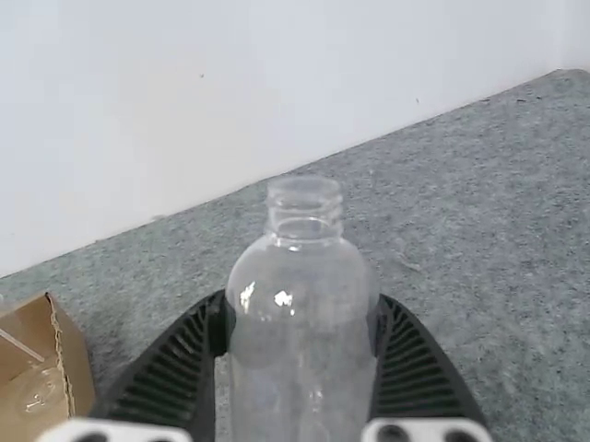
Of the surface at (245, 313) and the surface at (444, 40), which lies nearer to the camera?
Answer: The surface at (245, 313)
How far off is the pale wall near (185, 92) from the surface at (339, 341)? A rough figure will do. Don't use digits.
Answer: Thirty-seven centimetres
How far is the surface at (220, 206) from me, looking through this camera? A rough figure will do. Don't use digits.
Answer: Forty-seven centimetres
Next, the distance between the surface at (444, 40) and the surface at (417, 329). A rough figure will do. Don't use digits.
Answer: Forty-six centimetres
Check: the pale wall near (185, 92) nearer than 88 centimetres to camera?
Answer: Yes
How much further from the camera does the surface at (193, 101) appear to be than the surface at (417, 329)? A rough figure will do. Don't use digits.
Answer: Thirty-two centimetres
